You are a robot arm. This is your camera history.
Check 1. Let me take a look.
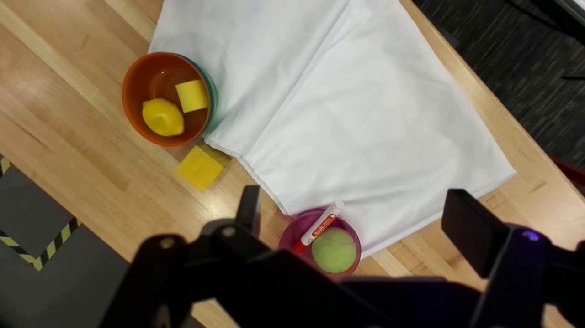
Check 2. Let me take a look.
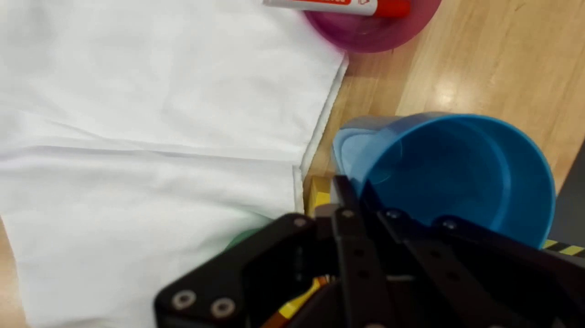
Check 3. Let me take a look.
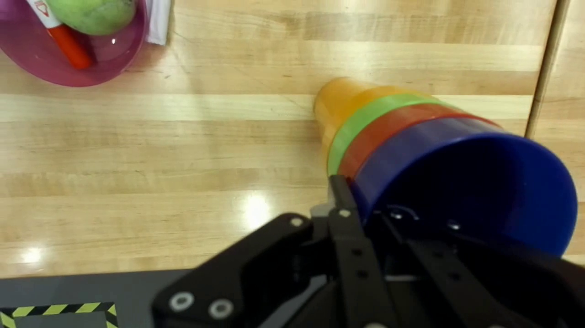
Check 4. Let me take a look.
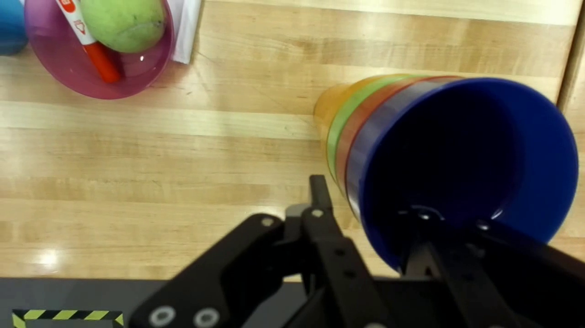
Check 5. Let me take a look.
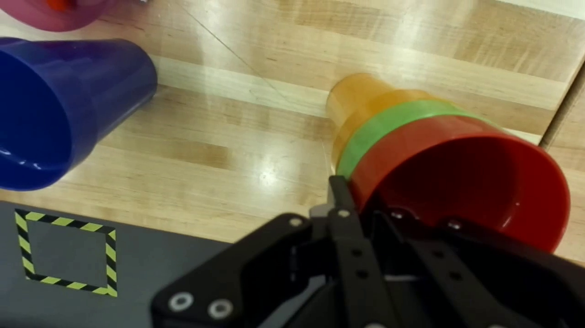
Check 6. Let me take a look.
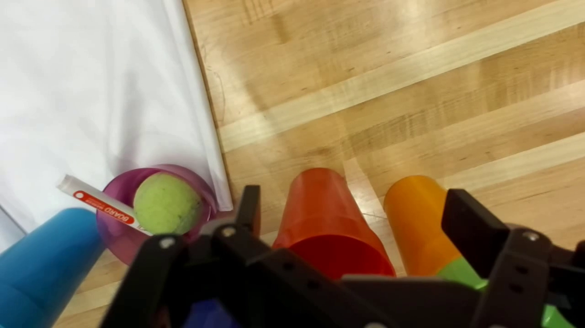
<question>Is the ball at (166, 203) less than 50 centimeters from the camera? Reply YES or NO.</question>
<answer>YES.</answer>
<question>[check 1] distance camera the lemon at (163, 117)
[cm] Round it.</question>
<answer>44 centimeters.</answer>
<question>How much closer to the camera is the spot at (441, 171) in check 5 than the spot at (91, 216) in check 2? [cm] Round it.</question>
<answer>15 centimeters.</answer>
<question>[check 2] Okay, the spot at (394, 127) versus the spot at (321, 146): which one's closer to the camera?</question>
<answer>The spot at (394, 127).</answer>
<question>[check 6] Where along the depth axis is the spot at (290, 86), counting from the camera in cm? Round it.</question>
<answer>33 centimeters.</answer>
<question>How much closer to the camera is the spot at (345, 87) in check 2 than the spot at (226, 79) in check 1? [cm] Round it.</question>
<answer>15 centimeters.</answer>
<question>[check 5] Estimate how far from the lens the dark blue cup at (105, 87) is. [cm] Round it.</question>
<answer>23 centimeters.</answer>
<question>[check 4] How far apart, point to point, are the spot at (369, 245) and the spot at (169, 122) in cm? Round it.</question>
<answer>26 centimeters.</answer>
